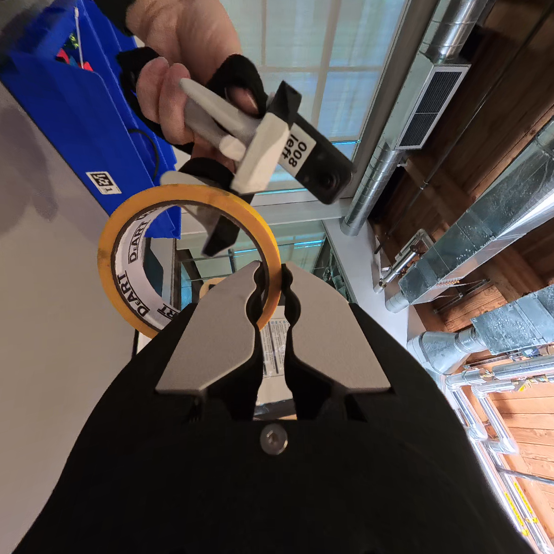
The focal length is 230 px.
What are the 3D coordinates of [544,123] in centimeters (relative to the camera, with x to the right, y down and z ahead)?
(211.1, -121.5, 183.8)

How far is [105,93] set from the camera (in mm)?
258

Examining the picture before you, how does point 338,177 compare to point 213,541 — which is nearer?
point 213,541

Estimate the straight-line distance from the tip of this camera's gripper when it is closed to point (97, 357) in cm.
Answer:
34.1

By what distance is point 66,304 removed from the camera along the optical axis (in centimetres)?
28.9

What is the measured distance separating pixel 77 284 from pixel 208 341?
0.341 meters

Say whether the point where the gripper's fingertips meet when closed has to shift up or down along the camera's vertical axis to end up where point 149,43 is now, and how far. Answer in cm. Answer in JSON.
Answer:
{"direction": "up", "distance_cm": 17.2}

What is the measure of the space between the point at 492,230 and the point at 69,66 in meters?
2.258

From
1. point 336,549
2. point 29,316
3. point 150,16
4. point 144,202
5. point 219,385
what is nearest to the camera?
point 336,549

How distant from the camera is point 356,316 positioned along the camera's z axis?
0.291 feet

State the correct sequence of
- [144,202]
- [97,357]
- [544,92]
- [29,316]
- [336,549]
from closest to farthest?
[336,549]
[144,202]
[29,316]
[97,357]
[544,92]

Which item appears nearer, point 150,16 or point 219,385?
point 219,385

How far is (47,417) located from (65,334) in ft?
0.289

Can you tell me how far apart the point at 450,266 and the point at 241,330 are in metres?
2.494

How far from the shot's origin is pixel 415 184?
3156 millimetres

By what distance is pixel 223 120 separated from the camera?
11.6 cm

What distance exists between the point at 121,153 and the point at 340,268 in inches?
131.40

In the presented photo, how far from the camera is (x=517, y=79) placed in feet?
6.402

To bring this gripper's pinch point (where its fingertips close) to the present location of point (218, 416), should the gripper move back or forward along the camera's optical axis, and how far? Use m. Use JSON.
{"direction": "back", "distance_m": 0.088}

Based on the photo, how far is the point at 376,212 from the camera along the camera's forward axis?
3950 millimetres

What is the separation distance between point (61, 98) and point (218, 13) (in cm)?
21.6

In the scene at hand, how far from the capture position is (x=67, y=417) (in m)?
0.267

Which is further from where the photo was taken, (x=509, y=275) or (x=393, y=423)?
(x=509, y=275)

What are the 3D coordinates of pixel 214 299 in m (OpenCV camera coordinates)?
(-0.026, 0.009, 0.098)

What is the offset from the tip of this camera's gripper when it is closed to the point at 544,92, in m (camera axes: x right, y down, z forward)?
(2.077, -1.428, 1.662)

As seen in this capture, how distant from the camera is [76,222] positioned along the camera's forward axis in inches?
12.98

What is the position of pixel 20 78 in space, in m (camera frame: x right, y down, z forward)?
(-0.269, -0.208, 0.243)
